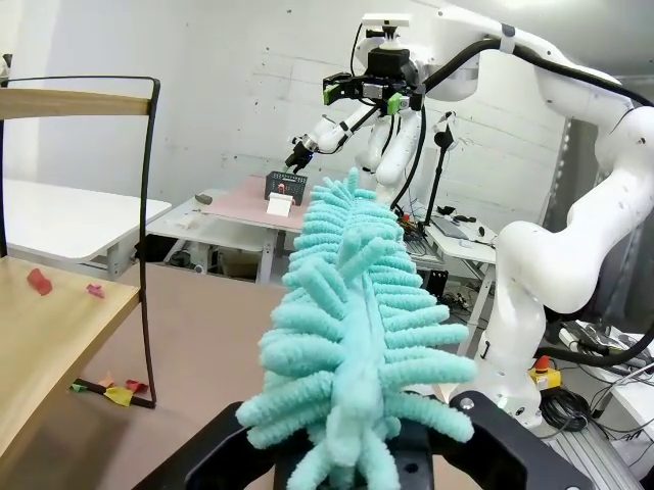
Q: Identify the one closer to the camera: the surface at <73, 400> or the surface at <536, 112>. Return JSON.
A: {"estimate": "surface at <73, 400>"}
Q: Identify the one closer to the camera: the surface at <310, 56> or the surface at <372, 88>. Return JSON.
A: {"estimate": "surface at <372, 88>"}
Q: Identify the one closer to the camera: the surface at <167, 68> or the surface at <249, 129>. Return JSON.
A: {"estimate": "surface at <167, 68>"}
